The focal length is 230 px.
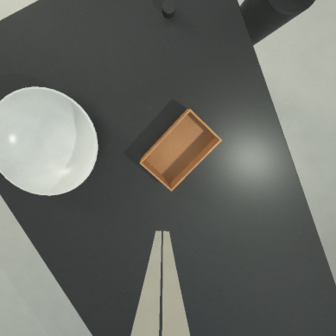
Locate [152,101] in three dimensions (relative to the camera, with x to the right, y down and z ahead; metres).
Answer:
(-0.029, -0.121, 0.403)

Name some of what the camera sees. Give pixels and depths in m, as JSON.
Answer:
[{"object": "bowl", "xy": [42, 141], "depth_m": 0.413}, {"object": "tray", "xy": [180, 149], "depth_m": 0.424}]

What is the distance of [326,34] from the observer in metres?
0.977

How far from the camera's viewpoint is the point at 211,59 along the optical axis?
386 millimetres

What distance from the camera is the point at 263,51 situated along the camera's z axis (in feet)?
3.243

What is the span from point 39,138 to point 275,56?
3.360 feet

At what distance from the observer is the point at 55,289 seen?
128.9cm

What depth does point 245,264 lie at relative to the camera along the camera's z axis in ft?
1.628

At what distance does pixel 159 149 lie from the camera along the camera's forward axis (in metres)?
0.423

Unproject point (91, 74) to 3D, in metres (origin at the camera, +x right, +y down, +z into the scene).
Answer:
(-0.134, -0.164, 0.388)

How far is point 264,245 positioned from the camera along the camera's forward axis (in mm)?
485

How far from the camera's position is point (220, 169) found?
439mm
